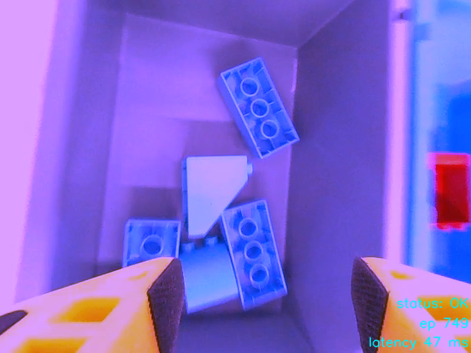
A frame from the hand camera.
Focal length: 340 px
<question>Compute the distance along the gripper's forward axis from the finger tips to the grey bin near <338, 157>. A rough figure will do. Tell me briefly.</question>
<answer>Estimated 0.10 m.</answer>
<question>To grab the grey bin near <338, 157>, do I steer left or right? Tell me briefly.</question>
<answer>For the grey bin near <338, 157>, it's right.</answer>
